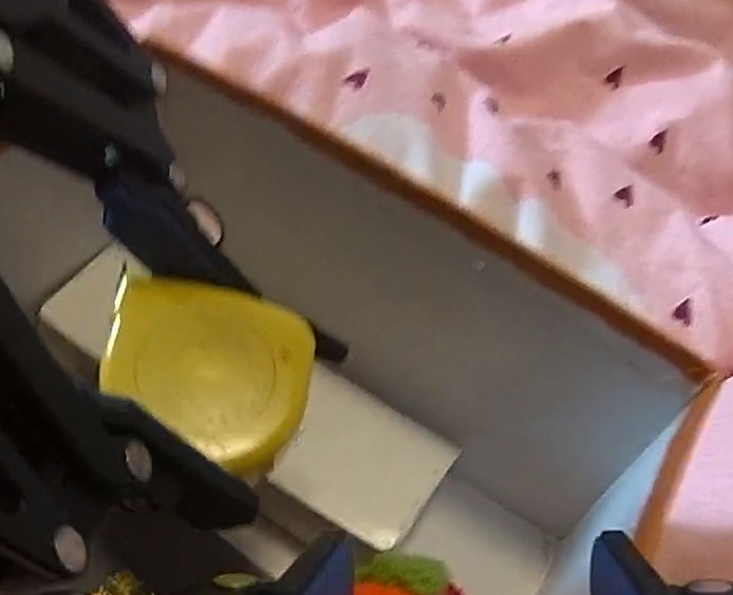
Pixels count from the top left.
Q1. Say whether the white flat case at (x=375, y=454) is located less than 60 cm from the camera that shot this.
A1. yes

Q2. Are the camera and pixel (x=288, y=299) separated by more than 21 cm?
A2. yes

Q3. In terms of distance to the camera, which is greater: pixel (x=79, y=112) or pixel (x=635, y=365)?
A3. Looks like pixel (x=635, y=365).

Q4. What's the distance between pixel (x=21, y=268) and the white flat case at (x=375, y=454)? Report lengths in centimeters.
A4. About 14.3 cm, straight-line.

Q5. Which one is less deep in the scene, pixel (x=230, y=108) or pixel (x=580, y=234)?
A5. Pixel (x=230, y=108) is nearer the lens.

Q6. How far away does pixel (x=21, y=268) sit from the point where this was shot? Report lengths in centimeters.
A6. Its depth is about 26.6 cm.

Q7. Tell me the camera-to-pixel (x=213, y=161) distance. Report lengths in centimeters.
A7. About 27.2 cm.

